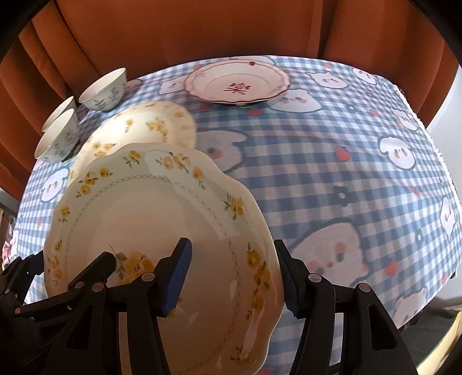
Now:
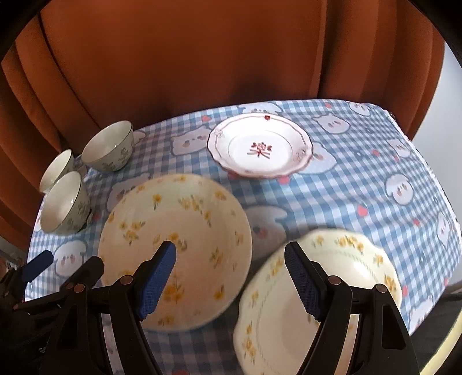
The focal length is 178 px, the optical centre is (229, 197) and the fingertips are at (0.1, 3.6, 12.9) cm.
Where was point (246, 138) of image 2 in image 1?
[227, 79]
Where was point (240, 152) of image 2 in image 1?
[216, 89]
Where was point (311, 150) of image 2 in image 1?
[287, 86]
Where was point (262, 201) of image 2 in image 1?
[224, 127]
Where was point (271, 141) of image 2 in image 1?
[251, 83]
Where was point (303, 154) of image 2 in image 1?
[277, 89]
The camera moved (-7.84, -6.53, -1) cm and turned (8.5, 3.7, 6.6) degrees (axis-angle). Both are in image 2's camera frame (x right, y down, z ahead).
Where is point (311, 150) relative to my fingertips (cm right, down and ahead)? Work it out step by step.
Same point in image 1: (287, 86)
Lens distortion: significant, but it mostly cancels in the depth
Corrected for the turn = (287, 86) rotated by (-8.5, -3.7, -6.6) degrees = (260, 117)
Shift in x = 260 - 311 = -51 px
Pixels from centre = 260 - 229 = 31 px
Depth = (focal length * move right - pixels from centre * move ahead) / shift = (178 * (-7.84) - 31 * (-1)) / (-51) = (-1395.52 - (-31)) / (-51) = -1364.52 / (-51) = 26.8 cm
Right of the camera ≈ 13.5 cm
Down from the camera ≈ -8.0 cm
From the fingertips = (right, down, depth) - fingertips = (13.5, -8.0, 26.8) - (0.1, 3.6, 12.9) = (13.4, -11.6, 13.9) cm
Is that point where the fingertips would close? no
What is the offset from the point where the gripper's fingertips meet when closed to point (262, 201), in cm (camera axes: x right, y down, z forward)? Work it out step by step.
Same point in image 1: (224, 127)
Lens distortion: small
Corrected for the turn = (224, 127) rotated by (-8.5, -3.7, -6.6) degrees = (207, 157)
Shift in x = 207 - 262 = -55 px
Pixels from centre = 207 - 229 = -22 px
Depth = (focal length * move right - pixels from centre * move ahead) / shift = (178 * (-7.84) - (-22) * (-1)) / (-55) = (-1395.52 - 22) / (-55) = -1417.52 / (-55) = 25.8 cm
Right of the camera = (x - centre x) * depth / focal length = (262 - 229) * 25.8 / 178 = 4.8 cm
Down from the camera = (y - centre y) * depth / focal length = (201 - 197) * 25.8 / 178 = 0.6 cm
From the fingertips = (right, down, depth) - fingertips = (4.8, 0.6, 25.8) - (0.1, 3.6, 12.9) = (4.7, -3.0, 12.9) cm
Is that point where the fingertips would close? no
